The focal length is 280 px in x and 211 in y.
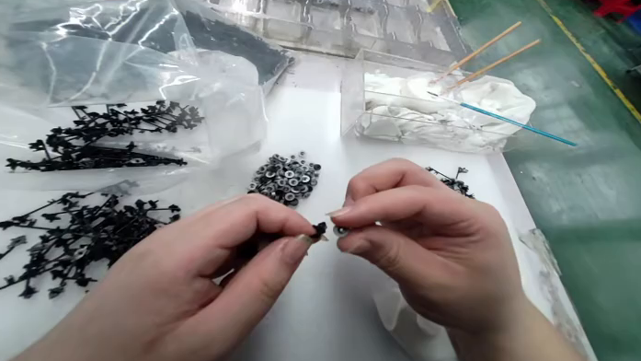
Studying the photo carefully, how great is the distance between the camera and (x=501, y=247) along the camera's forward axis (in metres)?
0.150

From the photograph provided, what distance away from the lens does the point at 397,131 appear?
0.960ft

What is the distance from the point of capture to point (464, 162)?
33.6cm

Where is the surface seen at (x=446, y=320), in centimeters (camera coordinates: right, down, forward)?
(6.3, 9.0, 16.3)

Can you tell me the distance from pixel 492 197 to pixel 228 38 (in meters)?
0.362

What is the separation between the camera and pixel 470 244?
0.149 meters

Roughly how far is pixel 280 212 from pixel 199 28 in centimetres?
25.2

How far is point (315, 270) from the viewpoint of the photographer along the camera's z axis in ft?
0.793

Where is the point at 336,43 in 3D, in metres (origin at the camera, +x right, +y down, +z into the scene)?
(0.021, -0.235, 0.332)

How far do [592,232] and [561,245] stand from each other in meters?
0.339

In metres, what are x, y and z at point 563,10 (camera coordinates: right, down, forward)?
(2.668, -2.433, 2.626)

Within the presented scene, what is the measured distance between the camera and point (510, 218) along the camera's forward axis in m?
0.329

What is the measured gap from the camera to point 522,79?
2.051 m

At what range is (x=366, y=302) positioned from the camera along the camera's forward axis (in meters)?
0.246

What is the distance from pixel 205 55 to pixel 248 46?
4.9 centimetres

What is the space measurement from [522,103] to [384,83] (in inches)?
6.25

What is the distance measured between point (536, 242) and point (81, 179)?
17.65 inches

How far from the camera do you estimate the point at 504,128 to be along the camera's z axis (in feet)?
0.994
